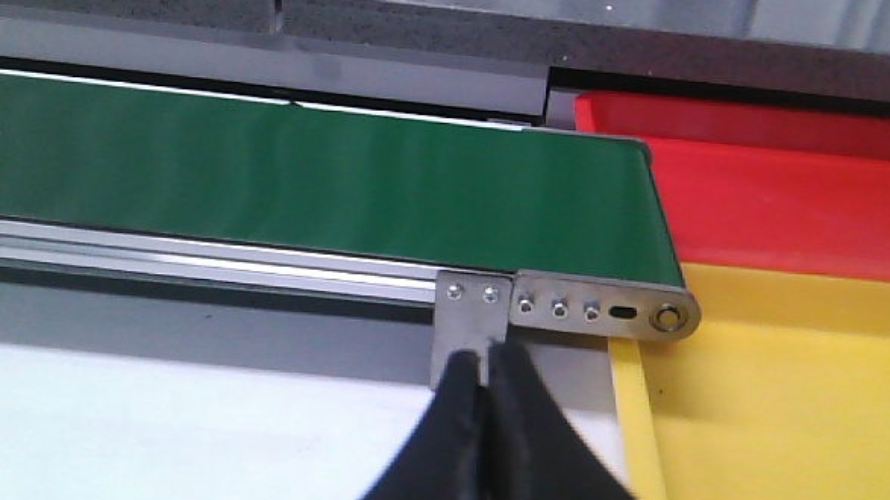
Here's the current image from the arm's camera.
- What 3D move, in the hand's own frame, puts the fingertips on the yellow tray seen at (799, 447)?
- Travel 0.139 meters right, 0.151 meters down and 0.181 meters forward.
